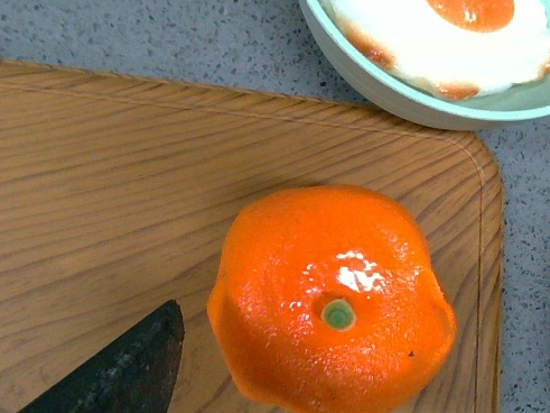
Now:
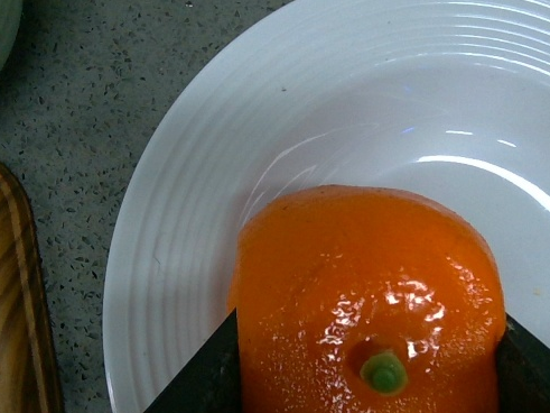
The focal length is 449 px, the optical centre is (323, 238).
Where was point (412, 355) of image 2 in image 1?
moved
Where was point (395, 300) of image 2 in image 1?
moved
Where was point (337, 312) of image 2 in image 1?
moved
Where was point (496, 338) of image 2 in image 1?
on the gripper
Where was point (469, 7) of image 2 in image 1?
out of view
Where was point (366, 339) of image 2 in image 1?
moved
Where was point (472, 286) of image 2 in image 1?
moved
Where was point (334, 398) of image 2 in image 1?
moved
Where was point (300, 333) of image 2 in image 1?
moved
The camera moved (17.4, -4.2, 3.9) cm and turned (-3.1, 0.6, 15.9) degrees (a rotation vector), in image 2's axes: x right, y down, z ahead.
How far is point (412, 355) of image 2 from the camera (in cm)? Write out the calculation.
In image 1: it moved, so can't triangulate
Depth ≈ 8.2 cm
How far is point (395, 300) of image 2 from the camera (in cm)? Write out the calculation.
In image 1: it moved, so can't triangulate
Depth ≈ 8.2 cm
